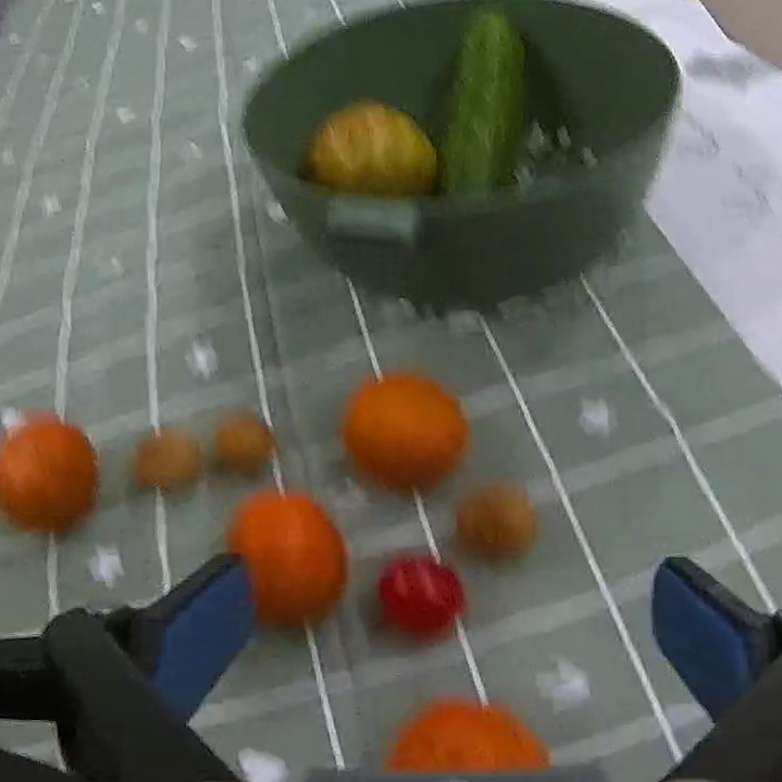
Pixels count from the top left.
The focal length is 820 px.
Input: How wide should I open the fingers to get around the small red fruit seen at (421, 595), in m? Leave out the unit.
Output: 0.028
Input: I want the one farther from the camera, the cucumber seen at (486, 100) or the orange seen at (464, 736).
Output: cucumber
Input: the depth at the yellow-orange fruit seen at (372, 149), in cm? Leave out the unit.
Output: 35.4
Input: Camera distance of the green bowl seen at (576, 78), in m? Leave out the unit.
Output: 0.400
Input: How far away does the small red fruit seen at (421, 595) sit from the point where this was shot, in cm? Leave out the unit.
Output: 24.6
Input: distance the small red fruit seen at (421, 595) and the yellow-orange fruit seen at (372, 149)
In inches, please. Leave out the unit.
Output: 8.0
